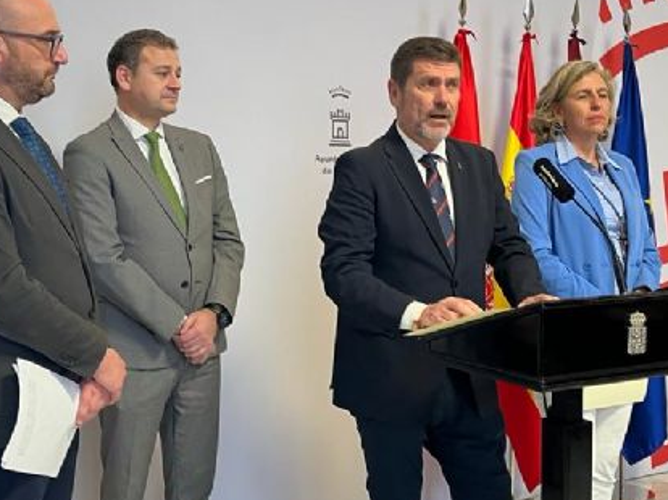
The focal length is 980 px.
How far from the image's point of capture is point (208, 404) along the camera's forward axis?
3009mm

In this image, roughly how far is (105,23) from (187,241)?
0.97 m

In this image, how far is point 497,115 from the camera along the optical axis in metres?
4.31

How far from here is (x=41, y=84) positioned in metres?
2.09

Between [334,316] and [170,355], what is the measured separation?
110 cm

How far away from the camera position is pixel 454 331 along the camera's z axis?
1909mm

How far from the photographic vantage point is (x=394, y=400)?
2.47 meters

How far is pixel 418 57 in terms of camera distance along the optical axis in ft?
8.22

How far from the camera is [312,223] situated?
386 cm

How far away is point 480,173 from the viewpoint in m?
2.68

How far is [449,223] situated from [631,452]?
2303 mm

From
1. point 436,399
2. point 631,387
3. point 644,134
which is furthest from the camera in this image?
point 644,134

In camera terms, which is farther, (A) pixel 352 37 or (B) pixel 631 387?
(A) pixel 352 37

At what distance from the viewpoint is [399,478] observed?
8.25 ft

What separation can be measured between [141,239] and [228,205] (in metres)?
0.37

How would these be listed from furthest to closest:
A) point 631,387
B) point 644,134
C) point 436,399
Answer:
point 644,134 → point 631,387 → point 436,399

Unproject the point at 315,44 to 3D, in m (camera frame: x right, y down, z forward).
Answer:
(-0.07, -0.81, 3.83)

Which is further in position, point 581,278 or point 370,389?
point 581,278

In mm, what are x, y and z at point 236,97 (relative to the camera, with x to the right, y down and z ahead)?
(-366, -572, 3667)

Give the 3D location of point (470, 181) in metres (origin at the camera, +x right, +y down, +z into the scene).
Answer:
(0.37, -0.19, 2.64)

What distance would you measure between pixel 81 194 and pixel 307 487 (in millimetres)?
1661

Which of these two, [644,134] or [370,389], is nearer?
[370,389]

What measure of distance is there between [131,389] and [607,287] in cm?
147
